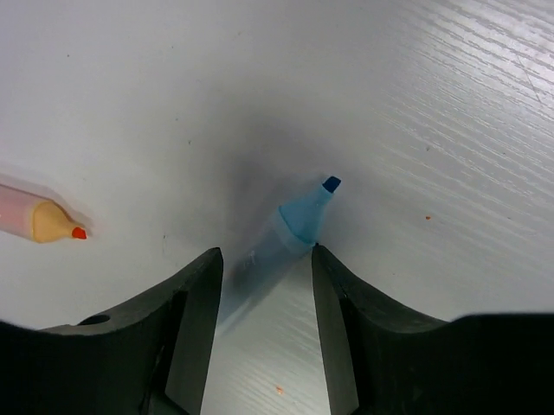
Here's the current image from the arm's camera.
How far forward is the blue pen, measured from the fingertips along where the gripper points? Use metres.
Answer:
0.007
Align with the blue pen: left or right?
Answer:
right
